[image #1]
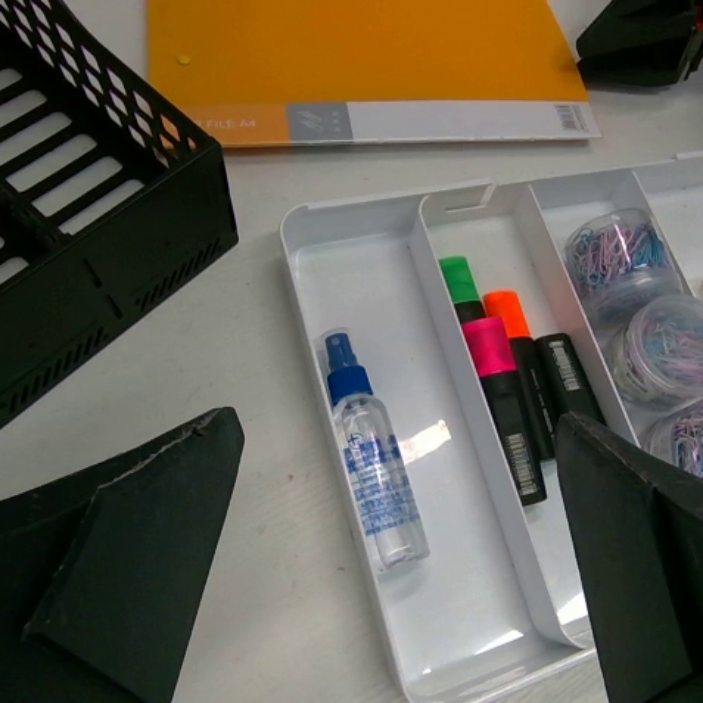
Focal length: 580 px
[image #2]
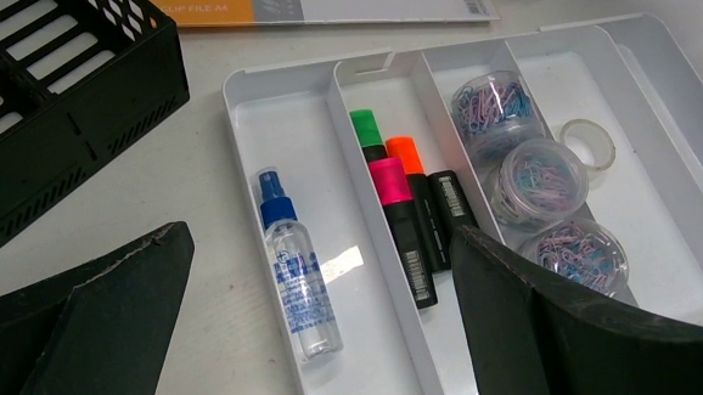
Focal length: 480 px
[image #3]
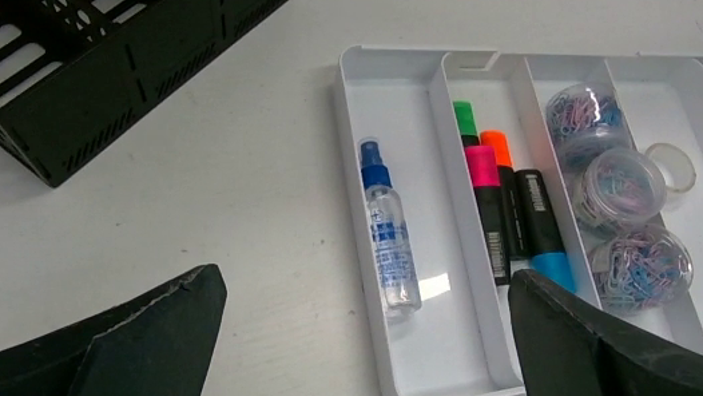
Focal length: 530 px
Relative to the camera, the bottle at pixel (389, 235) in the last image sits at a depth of 36.2cm.
